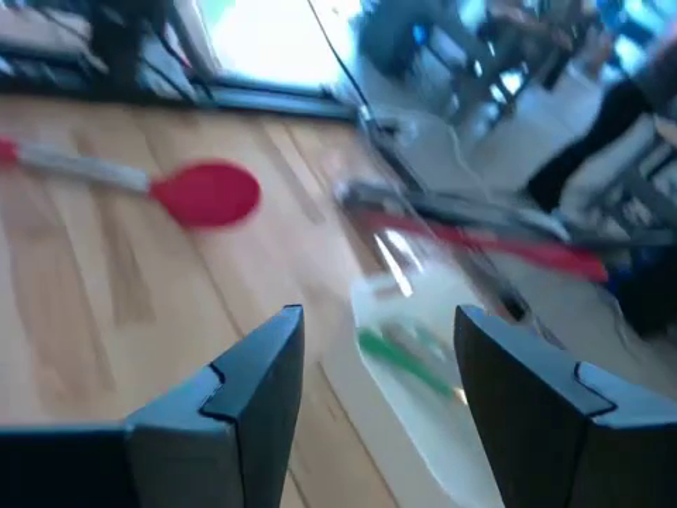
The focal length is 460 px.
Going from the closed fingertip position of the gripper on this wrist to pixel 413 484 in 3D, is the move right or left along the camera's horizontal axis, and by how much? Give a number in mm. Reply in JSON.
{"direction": "right", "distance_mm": 41}

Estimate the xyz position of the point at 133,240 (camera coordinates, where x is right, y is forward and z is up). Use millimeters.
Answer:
(-178, 400, 12)

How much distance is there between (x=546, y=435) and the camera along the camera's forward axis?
0.229 ft

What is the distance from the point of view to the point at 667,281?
2.44 m

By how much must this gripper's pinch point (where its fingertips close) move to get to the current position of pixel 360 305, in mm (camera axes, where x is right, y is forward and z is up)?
(6, 277, -25)

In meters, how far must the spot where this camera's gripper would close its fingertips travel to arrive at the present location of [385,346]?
0.32

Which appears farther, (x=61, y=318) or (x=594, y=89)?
(x=594, y=89)

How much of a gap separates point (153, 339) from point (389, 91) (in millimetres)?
3445

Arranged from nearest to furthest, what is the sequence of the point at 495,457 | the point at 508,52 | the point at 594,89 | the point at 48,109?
the point at 495,457
the point at 48,109
the point at 508,52
the point at 594,89

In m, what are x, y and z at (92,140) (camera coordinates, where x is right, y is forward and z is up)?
(-0.246, 0.461, 0.114)

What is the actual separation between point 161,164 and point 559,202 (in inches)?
125.63

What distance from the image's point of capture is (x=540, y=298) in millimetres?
556

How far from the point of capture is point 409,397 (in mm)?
413

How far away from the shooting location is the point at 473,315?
0.10m

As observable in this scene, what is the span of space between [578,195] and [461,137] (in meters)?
0.94

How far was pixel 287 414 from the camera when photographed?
8.4 centimetres

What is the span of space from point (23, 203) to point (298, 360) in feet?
1.26

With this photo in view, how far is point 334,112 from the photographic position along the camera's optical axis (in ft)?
2.34

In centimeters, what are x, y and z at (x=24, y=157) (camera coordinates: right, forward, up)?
(-27.7, 40.6, 8.5)

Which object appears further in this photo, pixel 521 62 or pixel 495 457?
pixel 521 62

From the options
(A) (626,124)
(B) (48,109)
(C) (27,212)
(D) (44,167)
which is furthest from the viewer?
(A) (626,124)

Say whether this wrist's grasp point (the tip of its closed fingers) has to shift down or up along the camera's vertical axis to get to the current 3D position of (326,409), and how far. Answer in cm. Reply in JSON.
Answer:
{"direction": "down", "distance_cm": 10.8}

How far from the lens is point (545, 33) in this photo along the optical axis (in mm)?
3430

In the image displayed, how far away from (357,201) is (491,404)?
494 mm

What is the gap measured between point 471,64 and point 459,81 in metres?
0.16

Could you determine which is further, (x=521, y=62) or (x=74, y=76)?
(x=521, y=62)

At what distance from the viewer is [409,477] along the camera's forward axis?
325 millimetres
